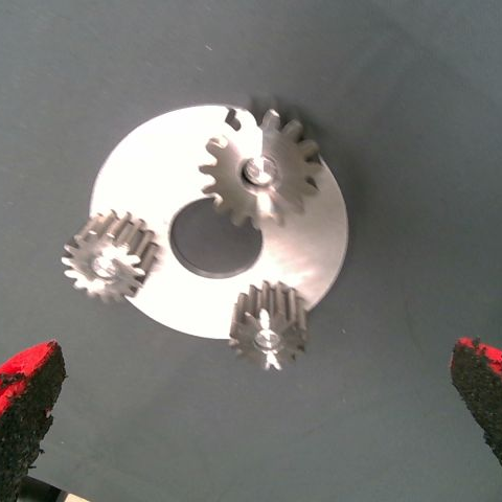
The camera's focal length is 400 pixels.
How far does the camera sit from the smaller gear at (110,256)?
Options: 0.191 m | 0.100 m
0.191 m
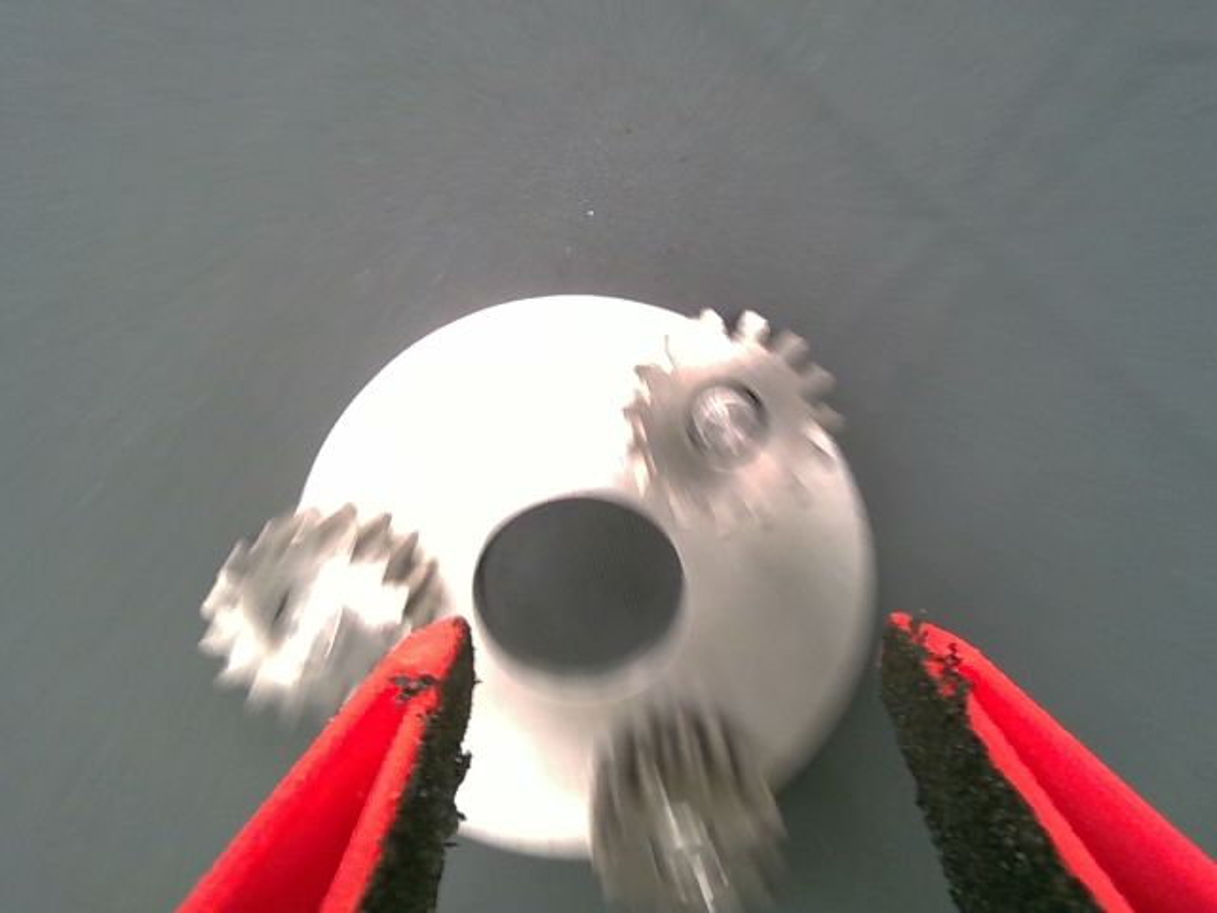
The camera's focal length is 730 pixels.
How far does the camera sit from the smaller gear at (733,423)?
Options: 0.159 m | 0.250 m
0.159 m
